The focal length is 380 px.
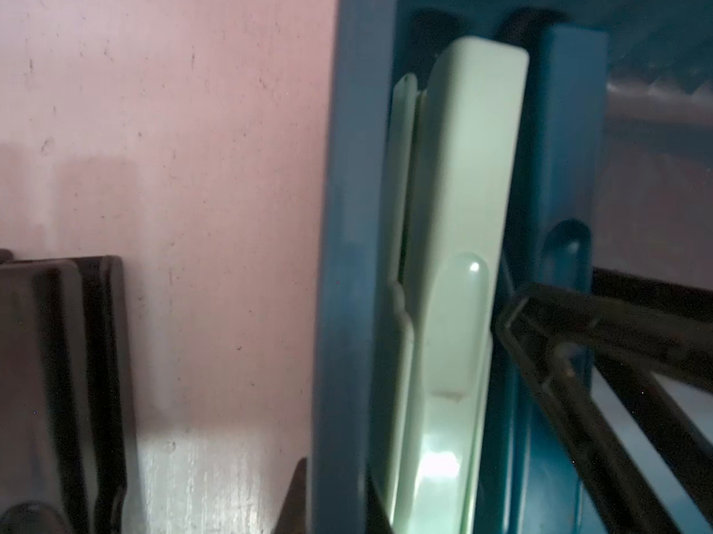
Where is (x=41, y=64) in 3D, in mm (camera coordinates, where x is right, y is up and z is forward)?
(-86, 52, 96)

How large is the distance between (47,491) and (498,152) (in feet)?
0.426

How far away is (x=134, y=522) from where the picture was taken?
11.0 centimetres

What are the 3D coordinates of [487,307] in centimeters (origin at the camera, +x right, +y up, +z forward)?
(3.6, -1.1, 11.1)

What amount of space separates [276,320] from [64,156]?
7.4 centimetres

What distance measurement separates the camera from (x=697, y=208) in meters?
0.158

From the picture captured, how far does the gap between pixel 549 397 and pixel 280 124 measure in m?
0.106

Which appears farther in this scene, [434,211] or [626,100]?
[626,100]

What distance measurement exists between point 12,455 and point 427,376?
0.315 ft

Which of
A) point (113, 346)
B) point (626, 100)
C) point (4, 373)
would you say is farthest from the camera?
point (626, 100)

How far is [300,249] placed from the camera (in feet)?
0.398

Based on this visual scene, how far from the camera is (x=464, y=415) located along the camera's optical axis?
112 mm

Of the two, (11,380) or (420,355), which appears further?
(420,355)

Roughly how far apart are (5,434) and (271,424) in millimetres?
69

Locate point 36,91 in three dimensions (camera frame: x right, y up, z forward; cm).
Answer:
(-8.7, 4.5, 9.6)

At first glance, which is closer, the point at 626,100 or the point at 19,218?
the point at 19,218

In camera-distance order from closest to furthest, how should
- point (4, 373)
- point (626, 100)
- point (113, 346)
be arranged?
1. point (4, 373)
2. point (113, 346)
3. point (626, 100)

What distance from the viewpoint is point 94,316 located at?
8.7 cm

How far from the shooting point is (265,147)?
0.381 feet

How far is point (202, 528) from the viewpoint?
4.59 inches

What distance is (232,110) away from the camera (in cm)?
11.2

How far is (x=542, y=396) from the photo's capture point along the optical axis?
10.9 centimetres

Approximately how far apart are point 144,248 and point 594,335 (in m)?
0.122
